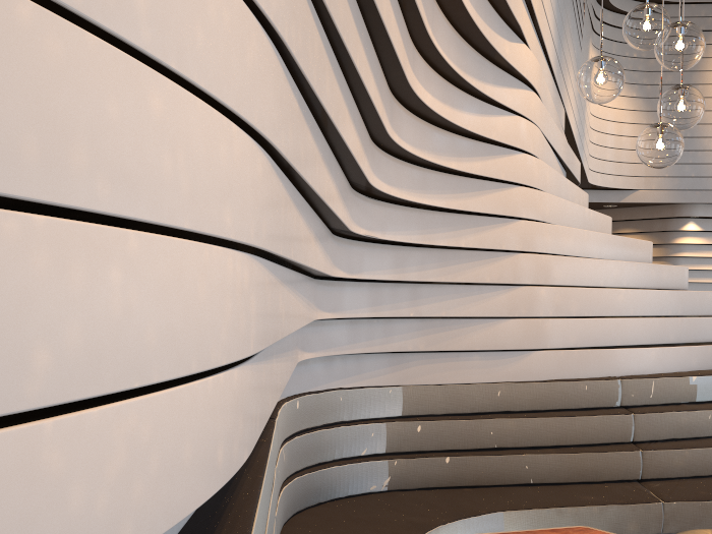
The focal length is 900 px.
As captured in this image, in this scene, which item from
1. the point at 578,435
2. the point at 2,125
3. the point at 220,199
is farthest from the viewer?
the point at 578,435

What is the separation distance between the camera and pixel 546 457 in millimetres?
4734

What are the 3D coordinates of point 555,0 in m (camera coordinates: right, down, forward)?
(1.33, -1.78, 6.15)

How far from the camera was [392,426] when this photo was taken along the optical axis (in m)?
4.55

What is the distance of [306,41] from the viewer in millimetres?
1814

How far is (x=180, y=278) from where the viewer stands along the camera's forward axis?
1.08 meters

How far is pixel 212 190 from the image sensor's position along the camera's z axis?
119cm

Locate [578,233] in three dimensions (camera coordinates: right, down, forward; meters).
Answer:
(1.35, -0.20, 5.50)

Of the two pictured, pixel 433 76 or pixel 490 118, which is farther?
pixel 490 118

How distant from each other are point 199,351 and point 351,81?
1.64 meters

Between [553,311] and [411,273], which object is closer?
[411,273]

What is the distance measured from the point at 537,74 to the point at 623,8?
7.97 metres

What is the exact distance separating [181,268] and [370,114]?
6.91ft

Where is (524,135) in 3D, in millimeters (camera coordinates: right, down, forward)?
(904, -702, 4899)

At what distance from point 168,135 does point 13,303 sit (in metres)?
0.35

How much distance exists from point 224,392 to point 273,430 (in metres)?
1.76

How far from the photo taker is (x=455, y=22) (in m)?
3.87

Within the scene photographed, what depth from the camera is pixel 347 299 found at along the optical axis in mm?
4145

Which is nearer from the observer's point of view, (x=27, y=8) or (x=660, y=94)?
(x=27, y=8)

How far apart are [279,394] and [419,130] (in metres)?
1.92

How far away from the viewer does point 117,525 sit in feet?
2.97

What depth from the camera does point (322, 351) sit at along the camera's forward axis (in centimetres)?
412

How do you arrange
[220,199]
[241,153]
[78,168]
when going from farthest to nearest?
[241,153], [220,199], [78,168]
